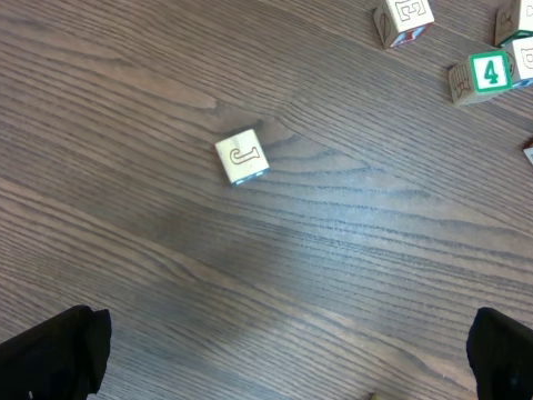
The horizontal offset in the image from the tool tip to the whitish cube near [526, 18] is 7.5 in right.
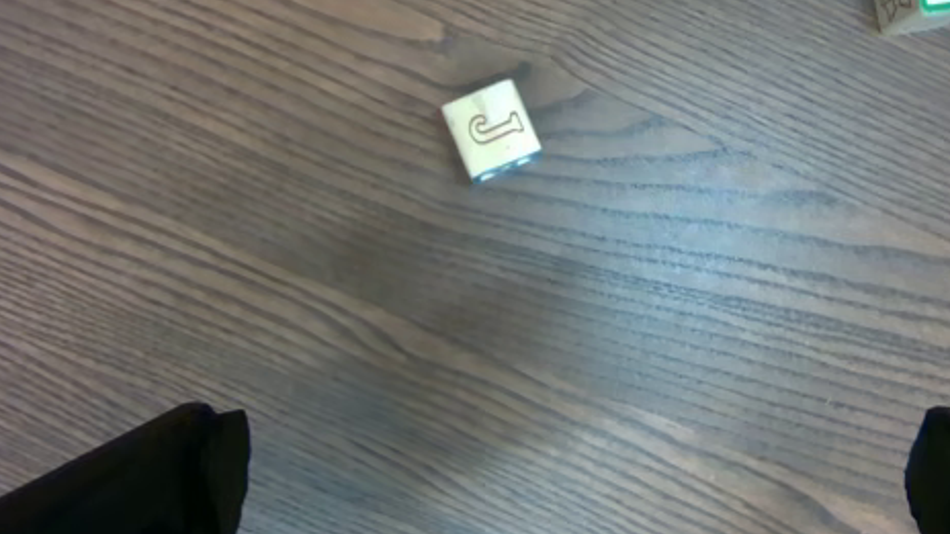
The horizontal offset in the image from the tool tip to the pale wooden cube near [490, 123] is 0.9 in left.
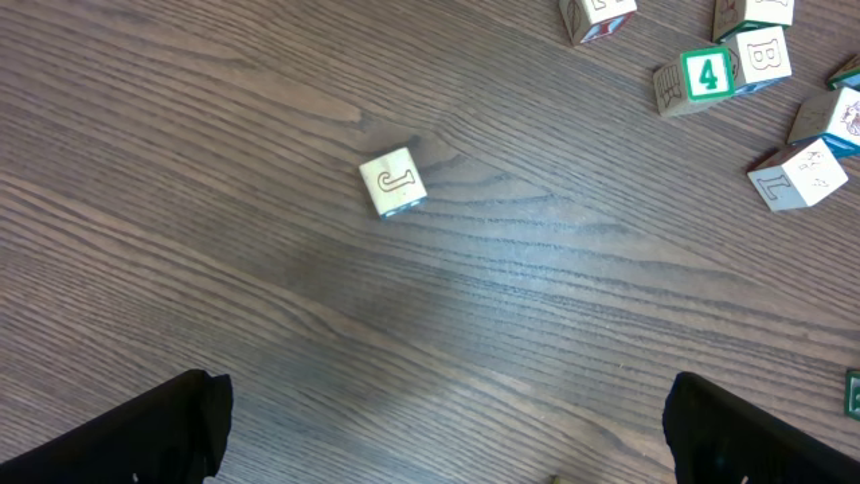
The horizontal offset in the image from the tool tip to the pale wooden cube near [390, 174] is 0.9 in left.
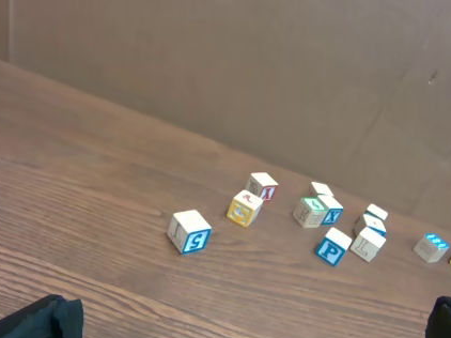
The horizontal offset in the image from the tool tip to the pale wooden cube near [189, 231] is 2.0 in left.
